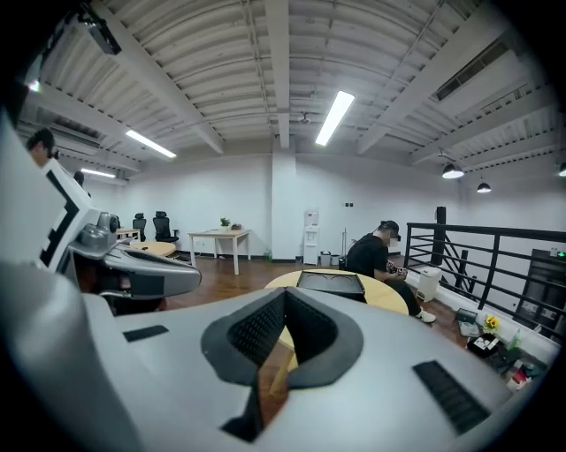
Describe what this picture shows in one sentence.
A fisheye view past grey and black gripper parts shows a white-walled room with a wooden floor, a round light-wood table, and a person in a black cap and dark clothes sitting near a black railing.

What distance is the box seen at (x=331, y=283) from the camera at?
Its depth is about 0.44 m.

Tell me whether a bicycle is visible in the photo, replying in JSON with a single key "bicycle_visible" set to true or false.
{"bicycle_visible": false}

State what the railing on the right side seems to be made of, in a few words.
Black-painted metal

